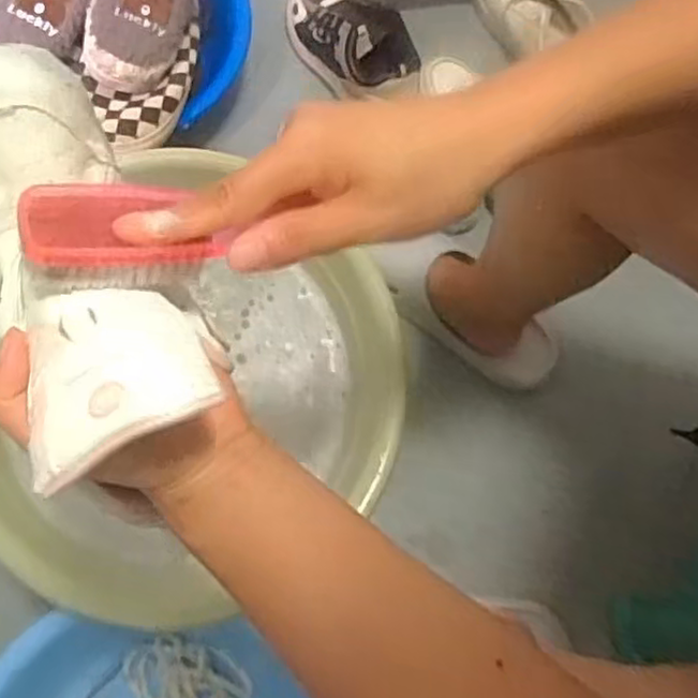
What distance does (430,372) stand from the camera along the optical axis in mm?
840

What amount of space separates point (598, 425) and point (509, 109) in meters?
0.589

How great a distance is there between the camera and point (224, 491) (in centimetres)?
31.0

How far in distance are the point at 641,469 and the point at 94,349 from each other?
2.249 ft

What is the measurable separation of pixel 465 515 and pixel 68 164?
2.028 ft

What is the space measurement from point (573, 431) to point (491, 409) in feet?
0.253

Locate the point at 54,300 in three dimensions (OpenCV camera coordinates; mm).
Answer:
(-114, -18, 274)

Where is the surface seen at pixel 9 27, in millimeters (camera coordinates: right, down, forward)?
(-353, -333, 675)

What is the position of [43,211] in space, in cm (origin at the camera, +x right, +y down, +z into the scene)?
(-11.8, -5.2, 26.6)

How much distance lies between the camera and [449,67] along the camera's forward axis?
88.7 centimetres

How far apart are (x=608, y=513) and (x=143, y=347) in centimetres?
65.7

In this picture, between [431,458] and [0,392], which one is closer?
[0,392]

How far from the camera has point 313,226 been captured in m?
0.292

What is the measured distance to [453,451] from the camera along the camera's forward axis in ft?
2.738

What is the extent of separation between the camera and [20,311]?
291mm

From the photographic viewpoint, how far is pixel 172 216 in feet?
0.896

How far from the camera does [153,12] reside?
2.293ft

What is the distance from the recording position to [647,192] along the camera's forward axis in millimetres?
463

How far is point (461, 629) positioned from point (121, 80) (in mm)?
590
